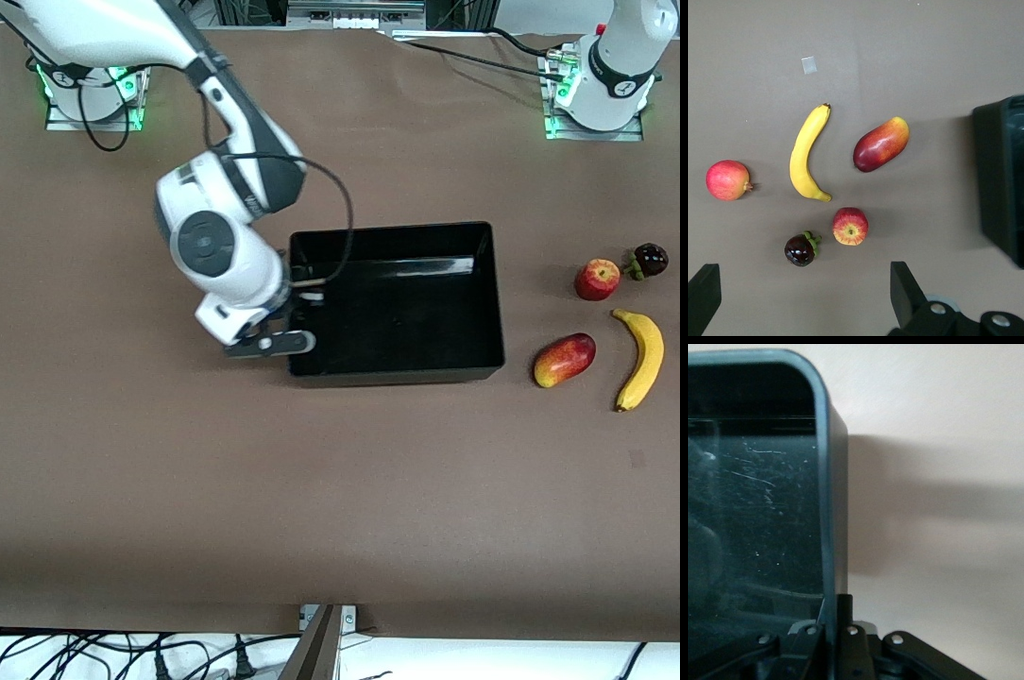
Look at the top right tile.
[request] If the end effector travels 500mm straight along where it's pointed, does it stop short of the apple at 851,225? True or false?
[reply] false
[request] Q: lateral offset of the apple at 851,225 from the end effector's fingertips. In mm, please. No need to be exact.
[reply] My estimate is 57mm to the right.
